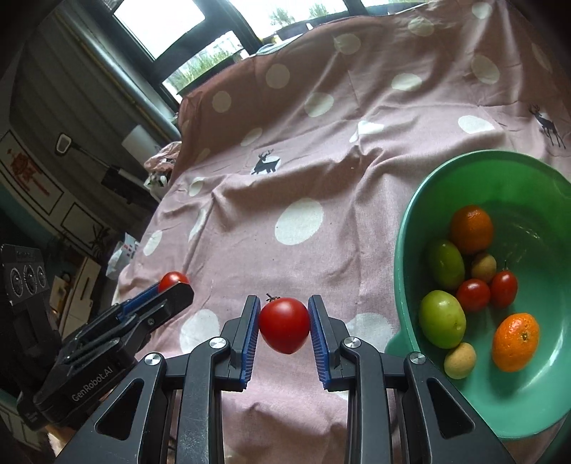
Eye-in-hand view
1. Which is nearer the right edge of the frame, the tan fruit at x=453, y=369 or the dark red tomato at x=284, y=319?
The tan fruit.
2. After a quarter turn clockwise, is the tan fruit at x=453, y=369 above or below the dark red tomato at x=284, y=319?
Below.
